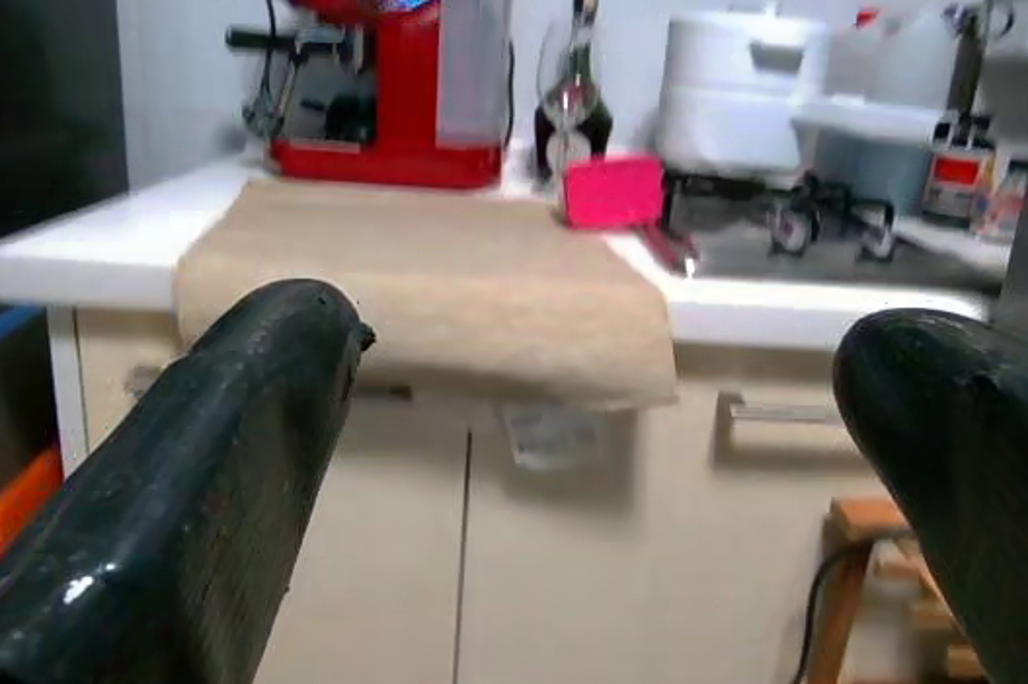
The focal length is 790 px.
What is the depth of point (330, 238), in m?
0.619
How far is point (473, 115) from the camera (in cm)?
89.0
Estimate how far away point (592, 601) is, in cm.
64.4
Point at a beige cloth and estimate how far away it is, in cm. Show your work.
Location: (498, 303)
Endpoints: (180, 266), (665, 315)
Apparent size = √((665 - 180)² + (315 - 266)²) = 487 px
Real size ≈ 33.2 cm
Depth = focal length · real size / apparent size = 790 · 33.2 / 487 = 53.9 cm
